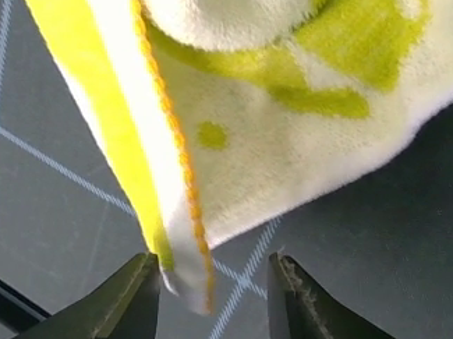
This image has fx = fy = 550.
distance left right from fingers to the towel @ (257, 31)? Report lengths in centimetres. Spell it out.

Right by one centimetre.

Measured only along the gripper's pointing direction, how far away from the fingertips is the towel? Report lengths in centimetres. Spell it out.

Two centimetres.

